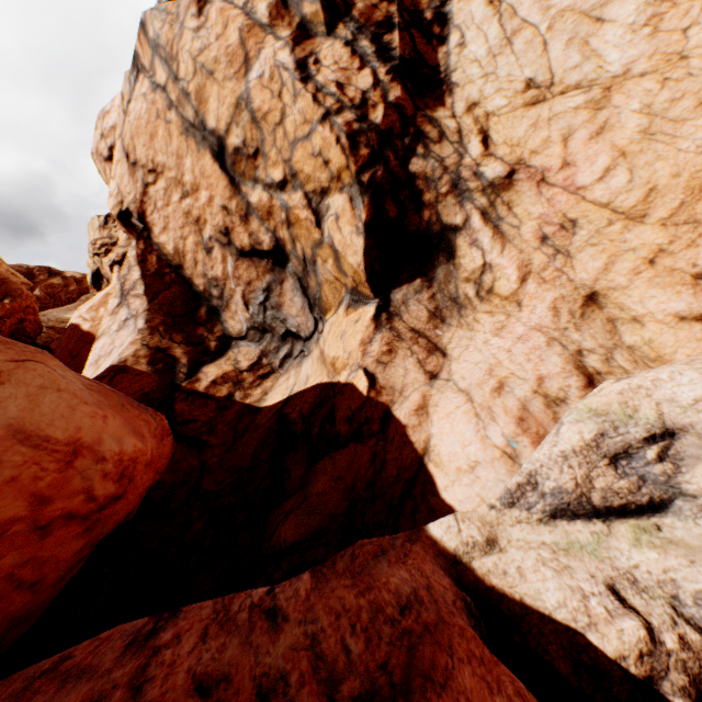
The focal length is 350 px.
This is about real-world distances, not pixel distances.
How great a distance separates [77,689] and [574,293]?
433 inches

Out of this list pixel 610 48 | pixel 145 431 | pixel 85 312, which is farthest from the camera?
pixel 85 312

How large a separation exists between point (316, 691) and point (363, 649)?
0.53m

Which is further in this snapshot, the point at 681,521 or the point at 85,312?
the point at 85,312

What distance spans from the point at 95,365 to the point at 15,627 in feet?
35.8

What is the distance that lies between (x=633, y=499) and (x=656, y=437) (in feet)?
3.13

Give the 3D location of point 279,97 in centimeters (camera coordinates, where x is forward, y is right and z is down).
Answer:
(1161, -238, -840)

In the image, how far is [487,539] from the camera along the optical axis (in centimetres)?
542

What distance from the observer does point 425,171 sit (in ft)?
35.6

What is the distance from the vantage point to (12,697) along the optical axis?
3.94 m

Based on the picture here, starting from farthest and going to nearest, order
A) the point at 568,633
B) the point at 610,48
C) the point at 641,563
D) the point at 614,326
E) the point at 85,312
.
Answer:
1. the point at 85,312
2. the point at 610,48
3. the point at 614,326
4. the point at 641,563
5. the point at 568,633

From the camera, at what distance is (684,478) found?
465cm

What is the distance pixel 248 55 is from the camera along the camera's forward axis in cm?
1194

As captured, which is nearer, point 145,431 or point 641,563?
point 641,563

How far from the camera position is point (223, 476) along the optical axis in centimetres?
1060

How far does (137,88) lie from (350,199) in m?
12.1

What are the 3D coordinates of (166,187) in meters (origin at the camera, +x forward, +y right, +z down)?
(15.30, -8.06, -7.15)

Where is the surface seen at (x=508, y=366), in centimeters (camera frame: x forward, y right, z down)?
(822, 369, 37)

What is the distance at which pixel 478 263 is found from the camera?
10.8 meters

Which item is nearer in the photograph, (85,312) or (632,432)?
(632,432)

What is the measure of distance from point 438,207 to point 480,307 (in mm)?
3400

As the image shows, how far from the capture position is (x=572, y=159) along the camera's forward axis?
960 cm

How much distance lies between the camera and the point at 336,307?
12547 millimetres
